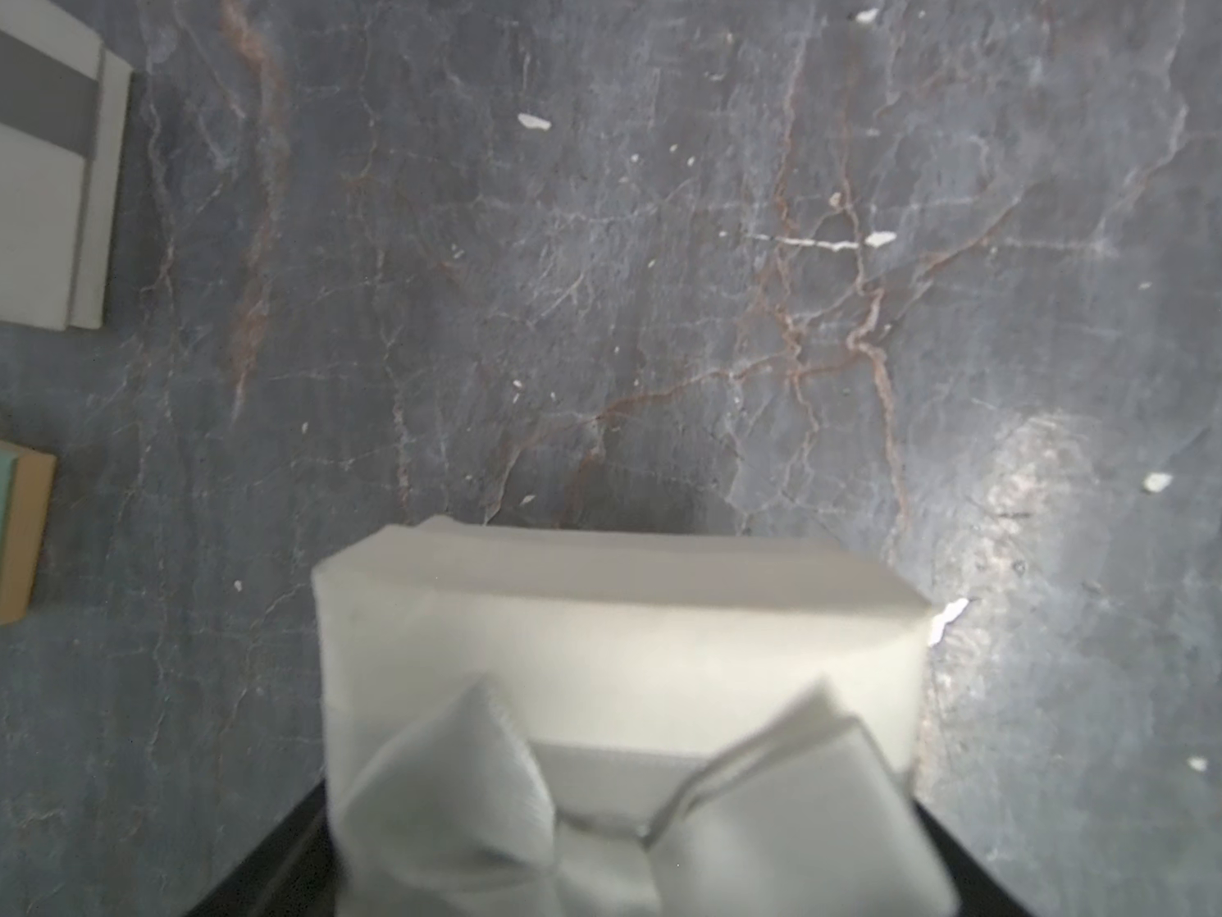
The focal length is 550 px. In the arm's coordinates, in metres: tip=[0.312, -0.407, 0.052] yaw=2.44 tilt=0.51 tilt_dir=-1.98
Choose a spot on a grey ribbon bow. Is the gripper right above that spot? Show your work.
Grey ribbon bow: at (789, 832)
Where the gripper would land: (612, 739)
Gap right in the image ≈ 0.024 m
Gap up in the image ≈ 0.009 m (measured parallel to the ground, though from here the point appears below the landing spot)
Image right, in the arm's axes = (cos(yaw), sin(yaw)) = (cos(2.44), sin(2.44)) = (-0.764, 0.645)
Image up, in the arm's axes = (-sin(yaw), cos(yaw)) = (-0.645, -0.764)
Move = gap right × image right + gap up × image up = 0.024 × (-0.764, 0.645) + 0.009 × (-0.645, -0.764) = (-0.024, 0.009) m
New position = tip + move = (0.312, -0.407) + (-0.024, 0.009) = (0.288, -0.398) m
Length of the move = √((-0.024)² + 0.009²) = 0.026 m
Lined up (within 0.02 m)? 0.026 ≥ 0.02, so no
